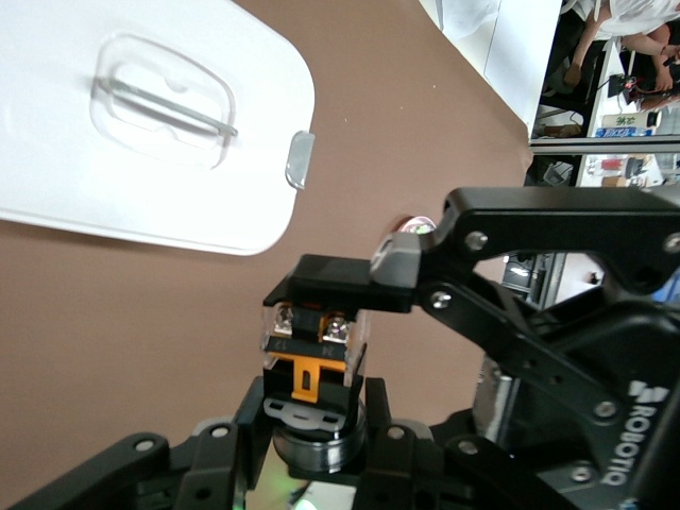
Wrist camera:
Please tell me the depth of the surface at 71,312 as seen from the camera. No need to be exact.
46 centimetres

How far from the surface at 530,342 is the surface at 406,67? No need to be exact.
81 centimetres

Relative to the camera, is the surface at 166,232 farther off than the surface at 324,414? Reply YES or NO.
YES

